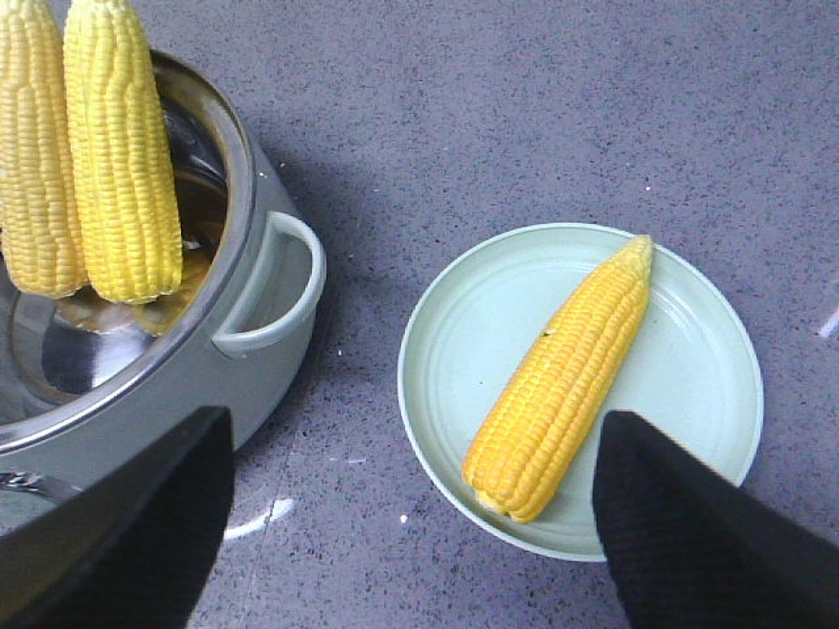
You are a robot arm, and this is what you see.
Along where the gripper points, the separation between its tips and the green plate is 227 millimetres.
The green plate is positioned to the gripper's right.
